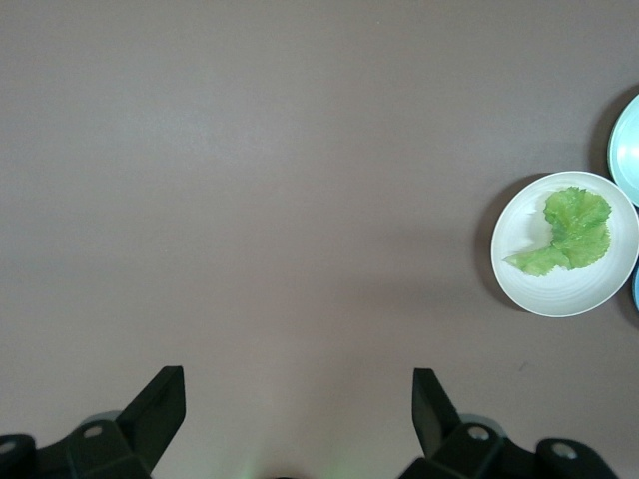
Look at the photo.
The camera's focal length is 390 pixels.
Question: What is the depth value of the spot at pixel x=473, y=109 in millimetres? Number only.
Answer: 575

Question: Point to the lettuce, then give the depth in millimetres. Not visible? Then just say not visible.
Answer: x=570, y=230, 591 mm

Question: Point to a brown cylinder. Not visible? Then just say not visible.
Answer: not visible

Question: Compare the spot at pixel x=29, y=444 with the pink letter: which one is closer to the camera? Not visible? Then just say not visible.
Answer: not visible

